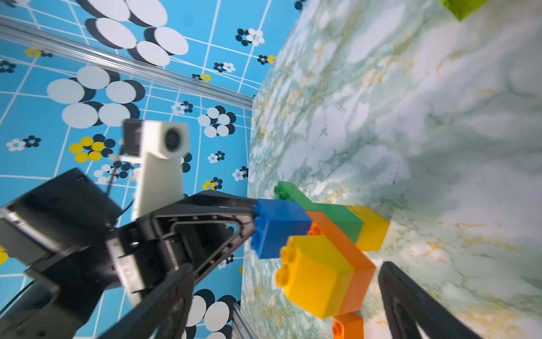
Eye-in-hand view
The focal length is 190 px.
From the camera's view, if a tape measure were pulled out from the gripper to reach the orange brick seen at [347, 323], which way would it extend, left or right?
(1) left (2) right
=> (2)
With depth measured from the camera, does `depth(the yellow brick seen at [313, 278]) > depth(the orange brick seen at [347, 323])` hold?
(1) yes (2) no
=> (2)
